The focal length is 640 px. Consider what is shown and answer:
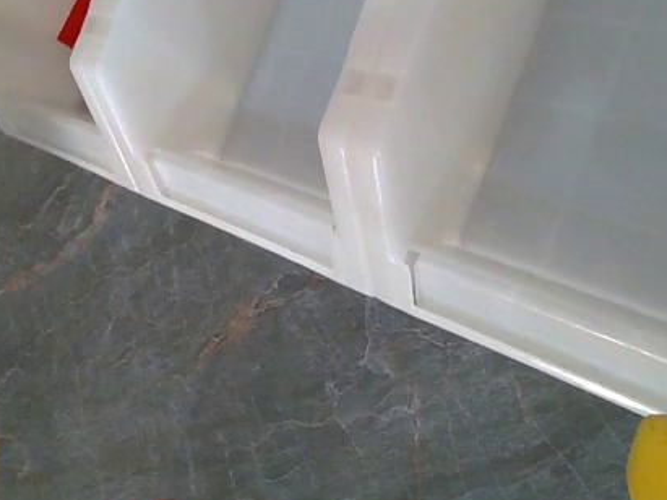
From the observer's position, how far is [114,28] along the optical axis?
22.3cm

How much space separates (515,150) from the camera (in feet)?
0.721

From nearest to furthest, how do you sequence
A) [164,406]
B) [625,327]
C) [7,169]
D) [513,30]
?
1. [625,327]
2. [513,30]
3. [164,406]
4. [7,169]

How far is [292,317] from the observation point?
26.1 cm

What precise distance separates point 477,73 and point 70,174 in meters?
0.247

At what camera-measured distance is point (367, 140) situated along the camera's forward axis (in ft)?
0.528

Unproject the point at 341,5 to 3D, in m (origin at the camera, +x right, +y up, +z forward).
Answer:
(0.003, 0.105, 0.266)

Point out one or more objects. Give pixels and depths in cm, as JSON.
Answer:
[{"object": "grey table", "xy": [271, 310], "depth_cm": 26.7}]

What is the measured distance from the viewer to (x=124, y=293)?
0.313 meters

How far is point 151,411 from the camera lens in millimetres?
293

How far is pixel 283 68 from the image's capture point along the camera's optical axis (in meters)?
0.277

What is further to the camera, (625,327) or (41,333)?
(41,333)

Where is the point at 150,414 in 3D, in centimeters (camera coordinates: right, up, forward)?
(-8.4, -7.5, 29.3)

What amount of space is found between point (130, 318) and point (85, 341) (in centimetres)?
3.4

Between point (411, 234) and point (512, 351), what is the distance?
0.044 m

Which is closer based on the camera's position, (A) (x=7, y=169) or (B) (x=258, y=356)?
(B) (x=258, y=356)

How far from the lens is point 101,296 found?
1.052 feet

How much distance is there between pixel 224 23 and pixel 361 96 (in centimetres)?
12.4
